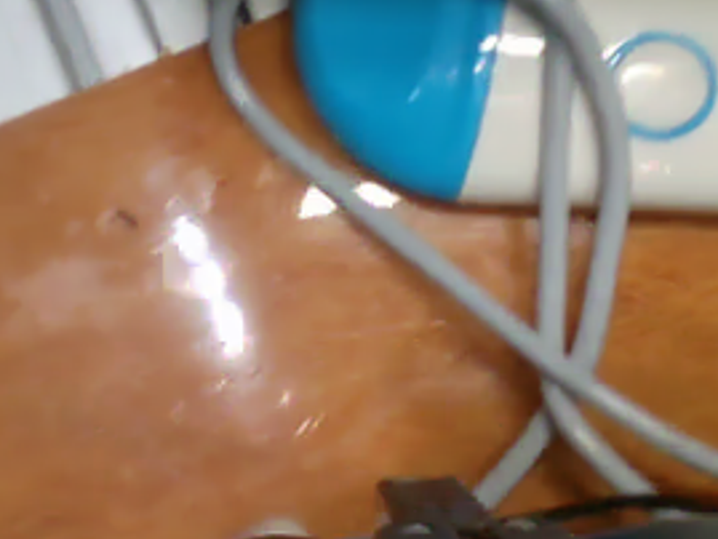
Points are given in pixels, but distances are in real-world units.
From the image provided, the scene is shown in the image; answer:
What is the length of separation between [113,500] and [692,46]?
0.19 metres

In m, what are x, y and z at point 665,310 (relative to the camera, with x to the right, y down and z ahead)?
(0.080, 0.011, 0.330)

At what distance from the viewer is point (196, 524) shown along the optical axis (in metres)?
0.32

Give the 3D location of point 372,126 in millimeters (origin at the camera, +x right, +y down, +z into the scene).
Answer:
(3, -36, 308)

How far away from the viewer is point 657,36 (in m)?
0.30

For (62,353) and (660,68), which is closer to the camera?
(660,68)

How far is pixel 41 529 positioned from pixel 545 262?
15.0 centimetres

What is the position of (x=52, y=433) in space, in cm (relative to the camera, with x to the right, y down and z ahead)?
(-8.3, 4.5, 32.1)

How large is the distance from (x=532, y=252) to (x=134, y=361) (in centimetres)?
11.0

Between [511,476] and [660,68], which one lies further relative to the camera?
[511,476]

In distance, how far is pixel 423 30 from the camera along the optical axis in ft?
0.98

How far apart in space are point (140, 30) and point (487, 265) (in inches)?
4.52

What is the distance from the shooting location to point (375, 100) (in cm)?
30.4

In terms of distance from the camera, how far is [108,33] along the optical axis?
1.080 ft

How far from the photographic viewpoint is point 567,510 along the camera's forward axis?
1.011 feet

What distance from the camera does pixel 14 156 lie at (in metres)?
0.32

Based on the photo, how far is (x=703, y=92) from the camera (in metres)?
0.30

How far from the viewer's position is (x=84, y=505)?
12.60 inches

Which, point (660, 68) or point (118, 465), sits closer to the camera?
point (660, 68)

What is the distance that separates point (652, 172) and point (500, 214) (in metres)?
0.04

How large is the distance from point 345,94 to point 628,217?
0.08m
